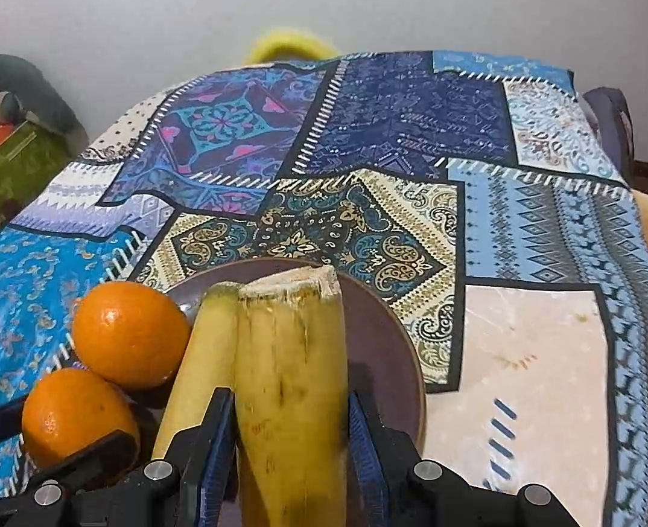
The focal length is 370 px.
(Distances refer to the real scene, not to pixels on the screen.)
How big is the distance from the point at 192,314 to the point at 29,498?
170 mm

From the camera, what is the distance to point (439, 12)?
3.047 feet

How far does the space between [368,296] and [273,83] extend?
0.358m

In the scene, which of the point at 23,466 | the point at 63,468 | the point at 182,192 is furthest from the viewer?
the point at 182,192

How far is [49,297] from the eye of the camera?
0.256 metres

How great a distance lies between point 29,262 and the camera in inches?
11.18

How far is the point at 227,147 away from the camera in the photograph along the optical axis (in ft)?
1.218

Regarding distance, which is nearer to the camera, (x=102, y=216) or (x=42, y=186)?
(x=102, y=216)

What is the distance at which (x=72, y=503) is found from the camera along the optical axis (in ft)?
0.184

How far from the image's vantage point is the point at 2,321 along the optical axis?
0.231 metres

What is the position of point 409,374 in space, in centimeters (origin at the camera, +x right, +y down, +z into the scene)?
(4.0, 5.0, 16.3)

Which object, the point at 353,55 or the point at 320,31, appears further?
the point at 320,31

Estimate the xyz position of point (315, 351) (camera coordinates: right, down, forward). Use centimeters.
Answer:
(-0.2, 2.4, 10.2)

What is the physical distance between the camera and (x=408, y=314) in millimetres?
220

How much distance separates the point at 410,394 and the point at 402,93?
0.331 meters

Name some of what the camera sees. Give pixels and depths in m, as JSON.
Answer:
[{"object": "plate", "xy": [384, 345], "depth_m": 0.179}]

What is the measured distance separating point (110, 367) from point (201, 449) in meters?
0.108

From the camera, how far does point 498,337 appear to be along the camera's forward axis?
0.191m
